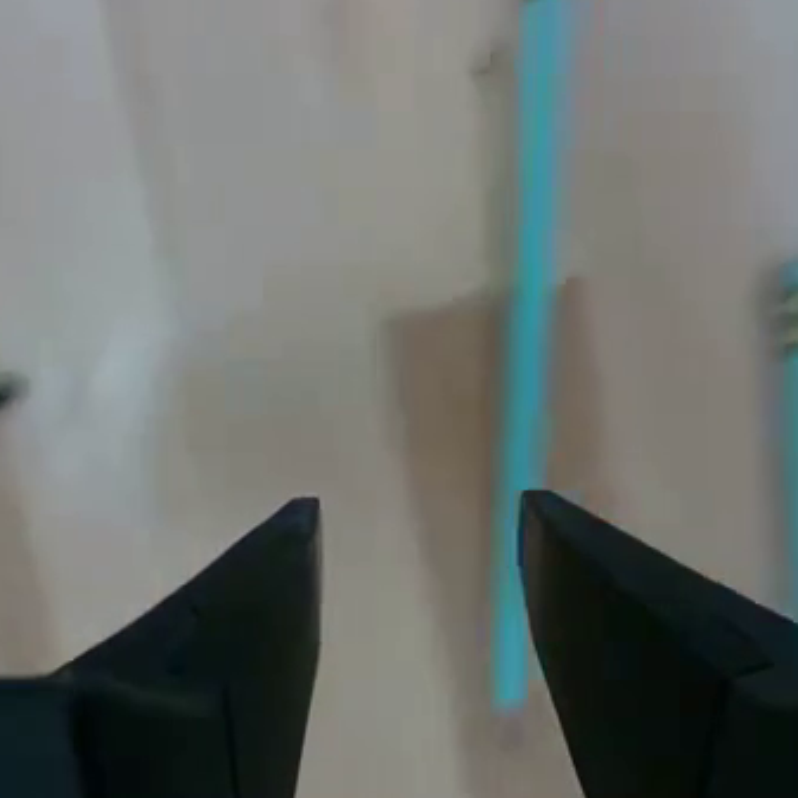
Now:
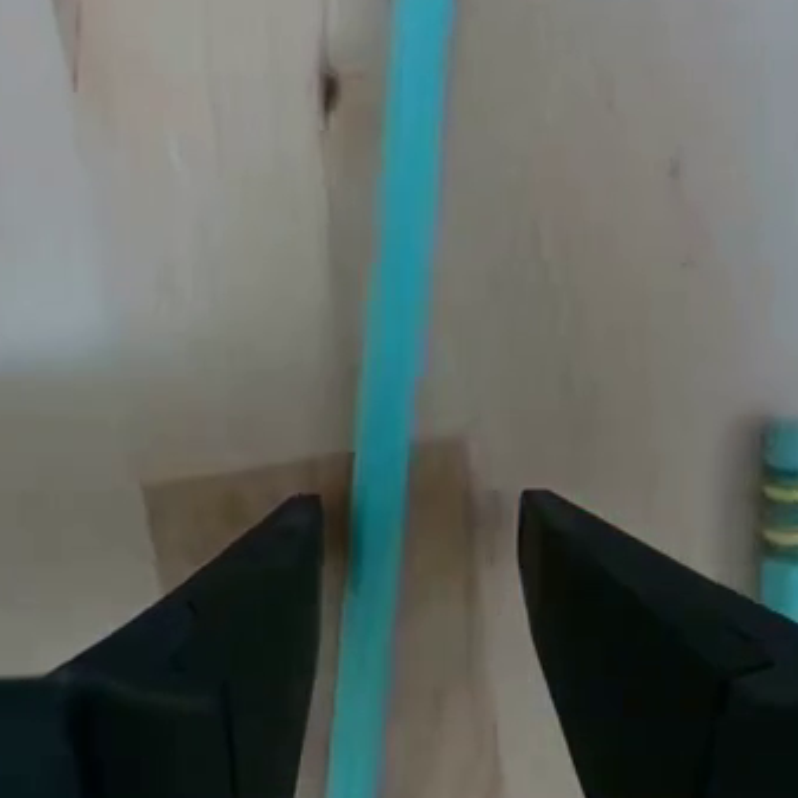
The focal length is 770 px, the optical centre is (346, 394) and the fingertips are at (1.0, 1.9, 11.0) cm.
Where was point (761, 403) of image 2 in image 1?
[777, 247]
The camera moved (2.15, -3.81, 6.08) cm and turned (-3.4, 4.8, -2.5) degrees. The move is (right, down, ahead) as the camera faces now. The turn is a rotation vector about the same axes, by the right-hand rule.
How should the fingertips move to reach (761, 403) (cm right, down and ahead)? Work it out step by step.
Same point in image 1: (777, 247)
Lens distortion: small
With the camera's turn undone = (777, 247) rotated by (3.4, -4.8, 2.5) degrees = (707, 223)
Parallax in y = 223 - 403 = -180 px
Pixels from centre = 223 - 394 = -171 px
Depth = (focal length * move down - pixels from centre * move ahead) / parallax = (770 * (-3.81) - (-171) * 6.08) / (-180) = (-2933.7 - (-1039.68)) / (-180) = -1894.02 / (-180) = 10.5 cm
Right of the camera = (x - centre x) * depth / focal length = (761 - 346) * 10.5 / 770 = 5.7 cm
Down from the camera = (y - centre y) * depth / focal length = (403 - 394) * 10.5 / 770 = 0.1 cm
Offset = (right, down, depth) - fingertips = (5.7, 0.1, 10.5) - (1.0, 1.9, 11.0) = (4.7, -1.8, -0.5) cm
Between the fingers? maybe
